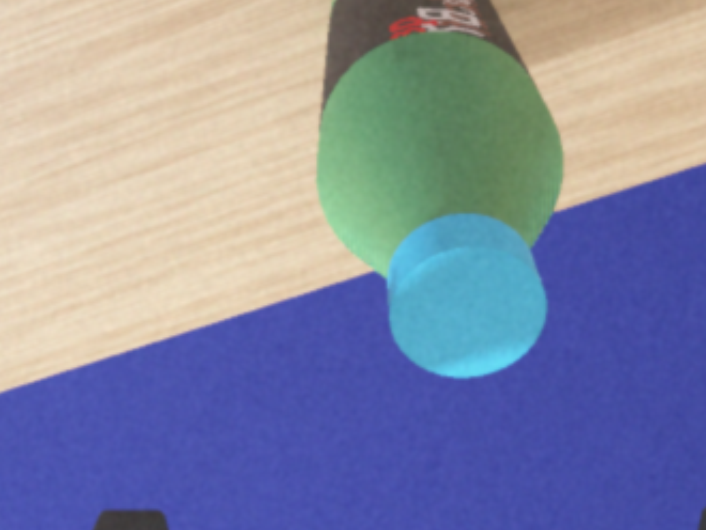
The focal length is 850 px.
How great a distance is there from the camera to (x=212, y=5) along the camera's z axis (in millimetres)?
329

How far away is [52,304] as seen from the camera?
0.399 m

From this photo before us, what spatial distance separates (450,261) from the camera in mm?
153

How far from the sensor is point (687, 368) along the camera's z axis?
1.375 feet

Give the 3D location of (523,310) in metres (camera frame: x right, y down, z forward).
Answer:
(0.032, 0.009, 0.159)

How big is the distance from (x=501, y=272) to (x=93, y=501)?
374mm

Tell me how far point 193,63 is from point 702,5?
201mm

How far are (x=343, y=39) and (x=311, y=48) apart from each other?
0.093 m

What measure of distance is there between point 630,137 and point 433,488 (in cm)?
22.1

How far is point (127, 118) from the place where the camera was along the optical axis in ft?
1.157

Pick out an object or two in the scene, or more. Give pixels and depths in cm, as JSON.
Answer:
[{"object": "bottle", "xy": [437, 157], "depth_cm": 17.9}]

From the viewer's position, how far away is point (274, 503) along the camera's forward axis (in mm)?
467

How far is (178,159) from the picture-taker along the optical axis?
0.362m

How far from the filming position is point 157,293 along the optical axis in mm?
396

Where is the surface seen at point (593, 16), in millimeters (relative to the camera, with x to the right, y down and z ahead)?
(95, -98, 329)
